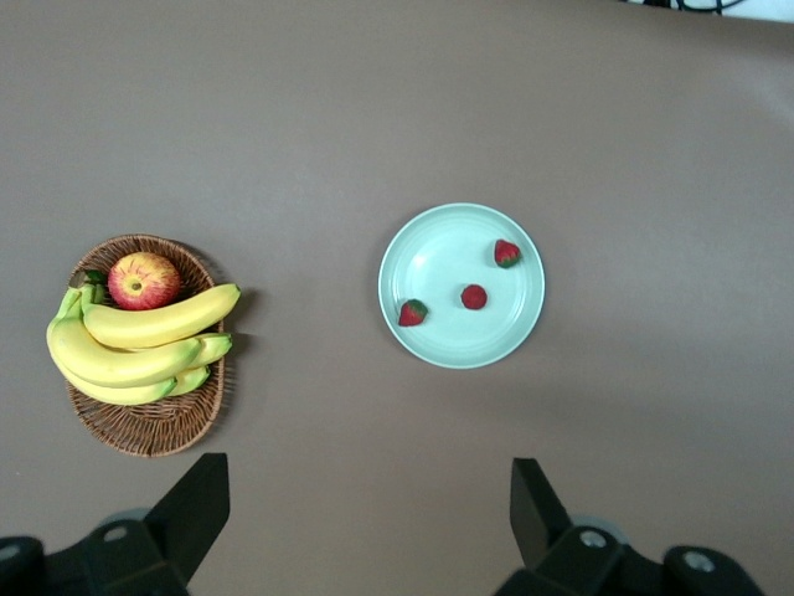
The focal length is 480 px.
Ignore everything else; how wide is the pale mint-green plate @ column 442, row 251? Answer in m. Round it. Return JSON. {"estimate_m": 0.20}
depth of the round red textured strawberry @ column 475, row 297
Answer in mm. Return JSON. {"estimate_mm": 581}
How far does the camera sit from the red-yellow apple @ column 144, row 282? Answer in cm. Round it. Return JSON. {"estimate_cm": 55}
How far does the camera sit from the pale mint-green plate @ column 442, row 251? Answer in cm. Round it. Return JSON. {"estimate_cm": 59}
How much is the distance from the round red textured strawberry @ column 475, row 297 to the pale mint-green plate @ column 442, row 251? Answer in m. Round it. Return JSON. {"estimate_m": 0.07}
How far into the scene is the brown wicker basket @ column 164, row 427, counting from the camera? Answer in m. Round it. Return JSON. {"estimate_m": 0.62}
